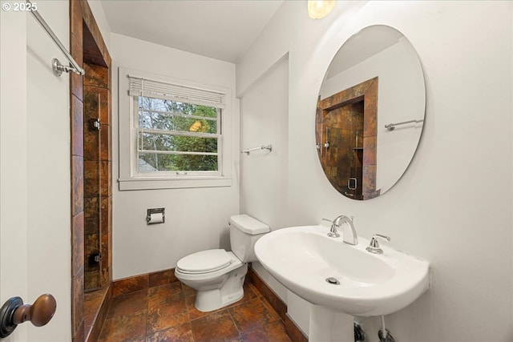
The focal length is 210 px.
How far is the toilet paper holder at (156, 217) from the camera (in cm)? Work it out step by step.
Edge pixels: (146, 216), (165, 216)
True span ≈ 18.2 cm
Span in the image = 165 − 146 = 19 px
Distance from the camera = focal length × true span ÷ span in the image = 210 × 18.2 ÷ 19 = 201.2 cm
